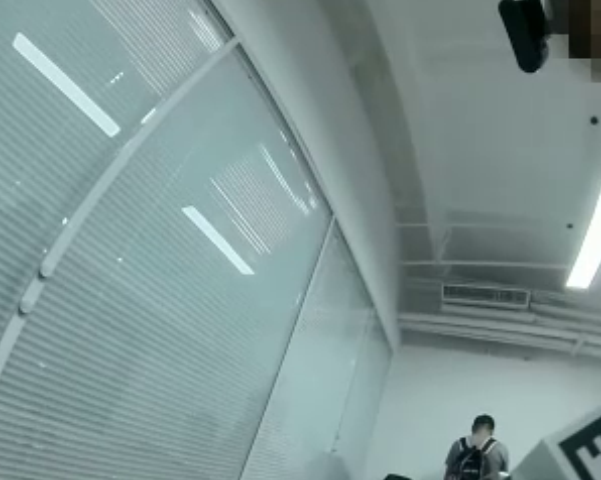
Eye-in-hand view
From the viewpoint of this photo, pixel 194,327 is 113 centimeters away.
Pixel 357,368 is at a depth of 269 centimeters.
Of pixel 335,263 and pixel 372,97, the one sitting further away is pixel 372,97.
The camera depth at pixel 319,83 is 220 centimeters.
The camera depth at pixel 531,372 is 319 centimeters.
Measured from the camera, pixel 341,146 is 244 centimeters away.
Pixel 341,146 lies at a distance from pixel 372,97 of about 74 centimeters.
From pixel 319,83 to pixel 357,368 it is 237 centimeters.
